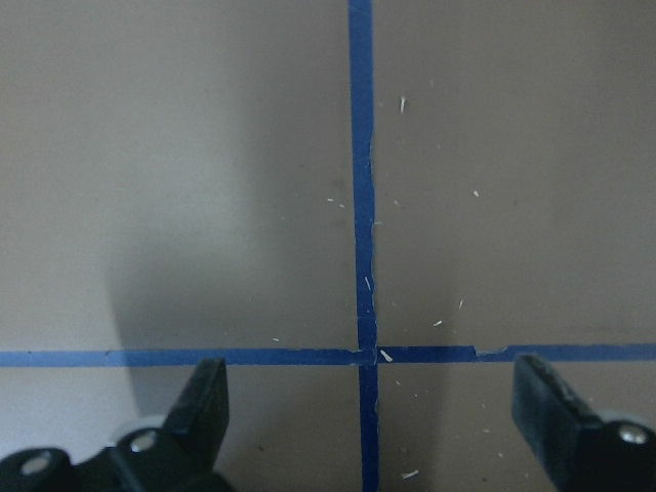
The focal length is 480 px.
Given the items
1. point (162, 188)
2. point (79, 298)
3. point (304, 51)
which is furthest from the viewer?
point (79, 298)

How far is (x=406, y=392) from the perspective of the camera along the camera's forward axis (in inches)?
10.01

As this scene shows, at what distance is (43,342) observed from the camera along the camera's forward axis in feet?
0.86

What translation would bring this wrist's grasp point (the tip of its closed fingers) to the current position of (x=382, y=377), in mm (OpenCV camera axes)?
(13, 31, 93)

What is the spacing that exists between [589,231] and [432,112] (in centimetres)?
9.2

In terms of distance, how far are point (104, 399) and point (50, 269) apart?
0.08 m

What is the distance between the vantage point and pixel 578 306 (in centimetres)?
23.2

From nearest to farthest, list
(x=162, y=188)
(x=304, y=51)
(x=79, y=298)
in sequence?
(x=304, y=51)
(x=162, y=188)
(x=79, y=298)

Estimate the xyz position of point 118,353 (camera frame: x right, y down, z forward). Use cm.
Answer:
(-11.8, 5.9, 26.0)

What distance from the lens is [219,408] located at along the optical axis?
0.443 ft

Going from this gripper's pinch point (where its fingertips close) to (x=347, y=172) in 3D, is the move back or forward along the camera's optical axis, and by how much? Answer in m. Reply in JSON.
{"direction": "forward", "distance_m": 0.061}

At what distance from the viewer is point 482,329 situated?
24.0 centimetres

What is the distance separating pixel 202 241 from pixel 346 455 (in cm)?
14.5

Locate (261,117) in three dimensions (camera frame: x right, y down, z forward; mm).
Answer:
(-33, -57, 215)

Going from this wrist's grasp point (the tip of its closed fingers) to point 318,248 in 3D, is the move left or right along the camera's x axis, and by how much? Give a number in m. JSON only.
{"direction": "left", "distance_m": 0.020}

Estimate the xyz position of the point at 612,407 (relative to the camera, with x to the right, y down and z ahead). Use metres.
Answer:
(0.144, 0.085, 0.249)

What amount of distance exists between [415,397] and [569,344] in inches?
3.23

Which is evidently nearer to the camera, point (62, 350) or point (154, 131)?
point (154, 131)

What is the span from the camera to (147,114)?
218 mm

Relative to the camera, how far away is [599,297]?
23.0cm

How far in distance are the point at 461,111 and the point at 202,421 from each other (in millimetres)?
161

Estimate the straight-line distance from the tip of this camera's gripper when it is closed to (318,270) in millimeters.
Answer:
84

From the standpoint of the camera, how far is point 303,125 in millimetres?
214

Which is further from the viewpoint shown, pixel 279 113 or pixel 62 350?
pixel 62 350

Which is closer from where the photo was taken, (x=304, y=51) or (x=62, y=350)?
(x=304, y=51)

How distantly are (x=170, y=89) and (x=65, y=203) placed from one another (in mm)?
80

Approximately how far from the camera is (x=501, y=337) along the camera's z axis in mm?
240
